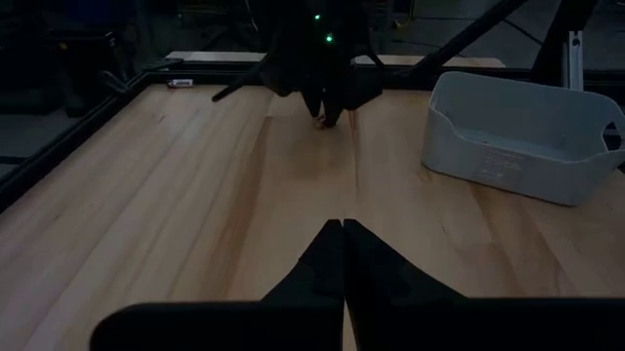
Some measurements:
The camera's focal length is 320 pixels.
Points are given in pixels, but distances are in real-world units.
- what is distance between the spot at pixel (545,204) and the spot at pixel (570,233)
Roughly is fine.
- 0.04m
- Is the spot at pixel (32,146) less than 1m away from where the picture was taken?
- No
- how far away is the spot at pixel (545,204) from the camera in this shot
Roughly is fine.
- 0.35m
